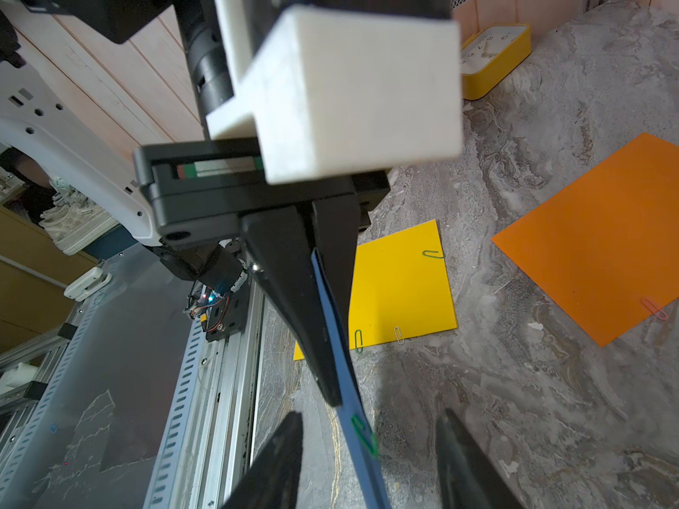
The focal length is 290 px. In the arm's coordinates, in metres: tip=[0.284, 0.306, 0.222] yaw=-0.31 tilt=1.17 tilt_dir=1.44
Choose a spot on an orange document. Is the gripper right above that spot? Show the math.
Orange document: at (662, 214)
Going straight down, the gripper lands at: (469, 479)
Offset right in the image ≈ 0.228 m
Offset up in the image ≈ 0.201 m
Image right, in the arm's axes = (cos(yaw), sin(yaw)) = (cos(-0.31), sin(-0.31)) = (0.952, -0.305)
Image up, in the arm's axes = (-sin(yaw), cos(yaw)) = (0.305, 0.952)
Move = offset right * image right + offset up * image up = 0.228 * (0.952, -0.305) + 0.201 * (0.305, 0.952) = (0.278, 0.122) m
Goal = tip + move = (0.284, 0.306) + (0.278, 0.122) = (0.562, 0.428) m
Length of the move = sqrt(0.278^2 + 0.122^2) = 0.304 m
Lined up (within 0.02 m)? 0.304 >= 0.02, so no
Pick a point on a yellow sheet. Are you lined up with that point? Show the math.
Yellow sheet: at (401, 297)
Going straight down, the gripper lands at: (469, 479)
Offset right in the image ≈ -0.049 m
Offset up in the image ≈ 0.176 m
Image right, in the arm's axes = (cos(yaw), sin(yaw)) = (cos(-0.31), sin(-0.31)) = (0.952, -0.305)
Image up, in the arm's axes = (-sin(yaw), cos(yaw)) = (0.305, 0.952)
Move = offset right * image right + offset up * image up = -0.049 * (0.952, -0.305) + 0.176 * (0.305, 0.952) = (0.007, 0.182) m
Goal = tip + move = (0.284, 0.306) + (0.007, 0.182) = (0.291, 0.488) m
Length of the move = sqrt(0.007^2 + 0.182^2) = 0.182 m
Lined up (within 0.02 m)? 0.182 >= 0.02, so no
